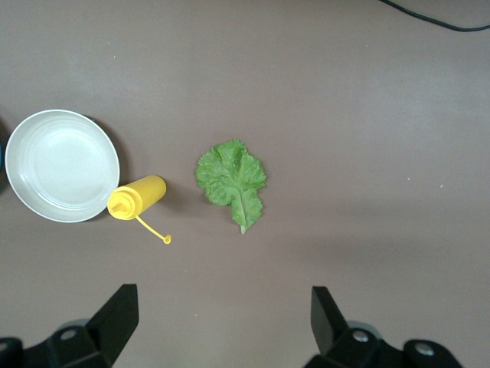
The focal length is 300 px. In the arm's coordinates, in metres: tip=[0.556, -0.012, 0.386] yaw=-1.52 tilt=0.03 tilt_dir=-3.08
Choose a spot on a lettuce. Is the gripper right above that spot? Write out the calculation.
Lettuce: pixel (232, 182)
Spot straight below the gripper: (238, 188)
Gap right in the picture: about -0.011 m
Gap up in the picture: about 0.012 m
Picture right, in the arm's axes = (cos(yaw), sin(yaw)) = (cos(-1.52), sin(-1.52)) = (0.051, -0.999)
Picture up, in the arm's axes = (-sin(yaw), cos(yaw)) = (0.999, 0.051)
Move = gap right * picture right + gap up * picture up = -0.011 * (0.051, -0.999) + 0.012 * (0.999, 0.051) = (0.011, 0.012) m
New position = tip + move = (0.556, -0.012) + (0.011, 0.012) = (0.567, 0.000) m
Length of the move = sqrt(0.011^2 + 0.012^2) = 0.016 m
Lined up (within 0.02 m)? 0.016 < 0.02, so yes
